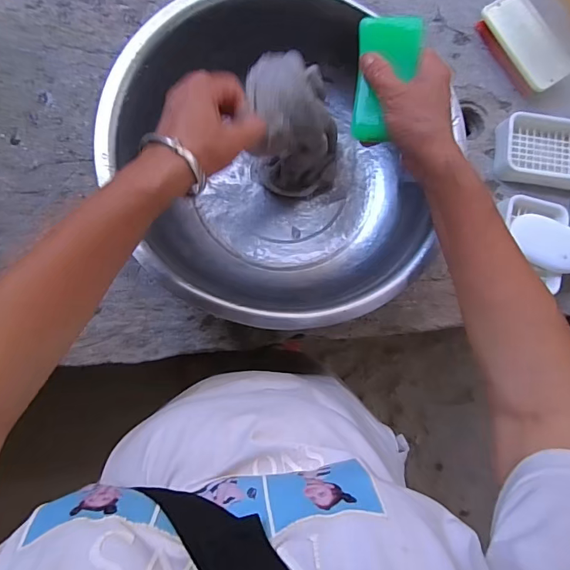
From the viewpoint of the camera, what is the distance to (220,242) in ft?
1.65

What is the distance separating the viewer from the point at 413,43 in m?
0.36

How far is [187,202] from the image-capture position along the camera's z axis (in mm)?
501

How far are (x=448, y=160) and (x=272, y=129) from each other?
0.16 meters

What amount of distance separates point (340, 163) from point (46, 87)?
37.5 cm

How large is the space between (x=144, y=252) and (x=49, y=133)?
0.826 ft

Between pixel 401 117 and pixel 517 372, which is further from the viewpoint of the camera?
pixel 401 117

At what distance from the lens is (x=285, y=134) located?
394 mm

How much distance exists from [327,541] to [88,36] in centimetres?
61.2

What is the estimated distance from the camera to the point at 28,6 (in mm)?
535

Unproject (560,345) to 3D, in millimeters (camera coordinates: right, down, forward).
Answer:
(199, 44, 293)

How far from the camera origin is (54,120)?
52.2 cm

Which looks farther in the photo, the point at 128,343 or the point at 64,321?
the point at 128,343

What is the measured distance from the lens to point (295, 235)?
519mm

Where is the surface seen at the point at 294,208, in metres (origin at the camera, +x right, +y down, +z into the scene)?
(0.012, -0.098, 0.526)

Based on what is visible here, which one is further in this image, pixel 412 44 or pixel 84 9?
pixel 84 9

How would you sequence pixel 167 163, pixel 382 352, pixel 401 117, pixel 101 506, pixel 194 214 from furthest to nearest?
pixel 382 352 > pixel 194 214 > pixel 401 117 > pixel 167 163 > pixel 101 506

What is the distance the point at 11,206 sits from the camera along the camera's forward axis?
0.52 m

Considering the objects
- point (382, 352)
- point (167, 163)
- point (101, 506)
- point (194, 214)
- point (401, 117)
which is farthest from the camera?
point (382, 352)

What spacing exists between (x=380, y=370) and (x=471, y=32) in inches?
35.41

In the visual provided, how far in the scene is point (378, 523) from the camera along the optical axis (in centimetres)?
20.5

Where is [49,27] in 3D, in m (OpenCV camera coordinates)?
(-0.297, -0.326, 0.534)

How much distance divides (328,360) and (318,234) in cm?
74.5
